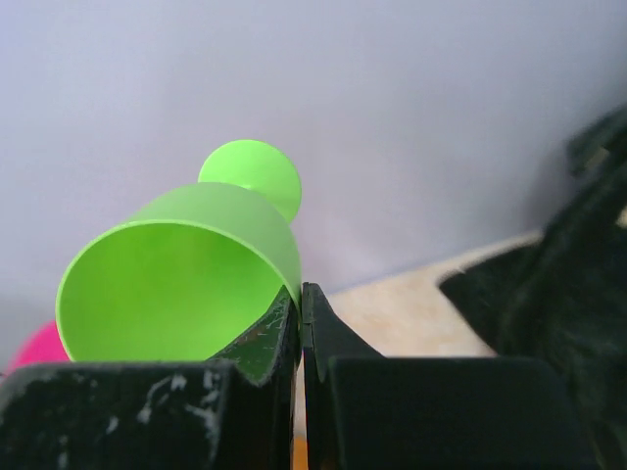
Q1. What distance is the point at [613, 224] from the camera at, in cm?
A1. 33.7 centimetres

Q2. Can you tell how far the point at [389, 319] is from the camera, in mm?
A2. 613 millimetres

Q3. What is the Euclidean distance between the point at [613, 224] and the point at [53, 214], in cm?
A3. 62.6 centimetres

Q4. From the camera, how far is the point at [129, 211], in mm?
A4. 508 millimetres

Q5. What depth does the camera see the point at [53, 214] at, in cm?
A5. 49.5 centimetres

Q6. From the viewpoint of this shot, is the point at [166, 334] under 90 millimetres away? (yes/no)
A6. No

